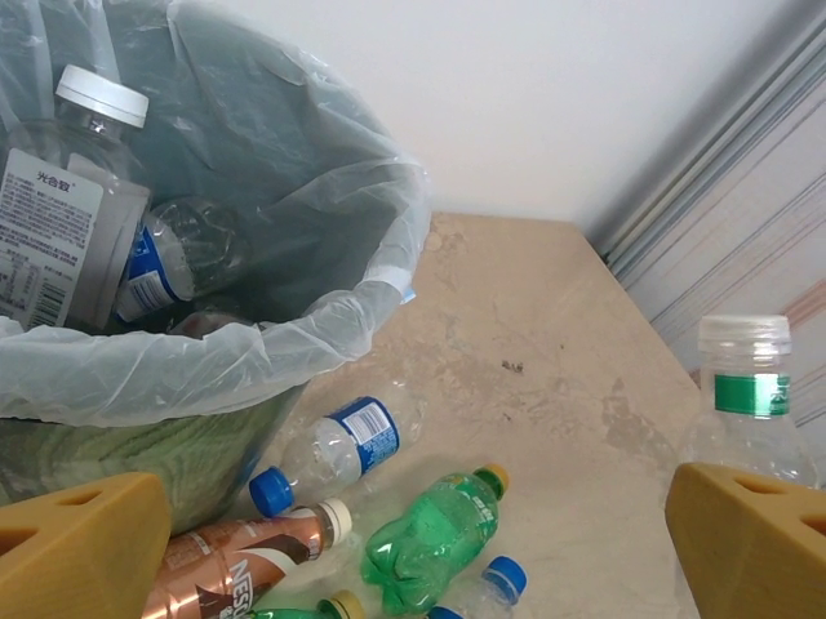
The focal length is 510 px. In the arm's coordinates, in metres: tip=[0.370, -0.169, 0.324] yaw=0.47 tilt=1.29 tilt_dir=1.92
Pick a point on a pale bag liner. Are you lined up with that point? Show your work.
Pale bag liner: pixel (338, 315)
Where the gripper would land if it went straight down: below the picture
Gap right in the picture ≈ -0.010 m
Gap up in the picture ≈ 0.081 m
Picture right, in the arm's axes = (cos(yaw), sin(yaw)) = (cos(0.47), sin(0.47)) = (0.892, 0.453)
Picture up, in the arm's axes = (-sin(yaw), cos(yaw)) = (-0.453, 0.892)
Move = gap right × picture right + gap up × picture up = -0.010 × (0.892, 0.453) + 0.081 × (-0.453, 0.892) = (-0.046, 0.068) m
Target = tip + move = (0.370, -0.169) + (-0.046, 0.068) = (0.324, -0.101) m
Distance to move = √((-0.046)² + 0.068²) = 0.082 m
Lined up (within 0.02 m)? 0.082 ≥ 0.02, so no
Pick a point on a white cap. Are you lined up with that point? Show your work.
White cap: pixel (102, 97)
Where the gripper would land if it went straight down: below the picture
Gap right in the picture ≈ -0.140 m
Gap up in the picture ≈ 0.207 m
Picture right, in the arm's axes = (cos(yaw), sin(yaw)) = (cos(0.47), sin(0.47)) = (0.892, 0.453)
Picture up, in the arm's axes = (-sin(yaw), cos(yaw)) = (-0.453, 0.892)
Move = gap right × picture right + gap up × picture up = -0.140 × (0.892, 0.453) + 0.207 × (-0.453, 0.892) = (-0.219, 0.121) m
Target = tip + move = (0.370, -0.169) + (-0.219, 0.121) = (0.151, -0.048) m
Distance to move = √((-0.219)² + 0.121²) = 0.250 m
Lined up (within 0.02 m)? 0.250 ≥ 0.02, so no
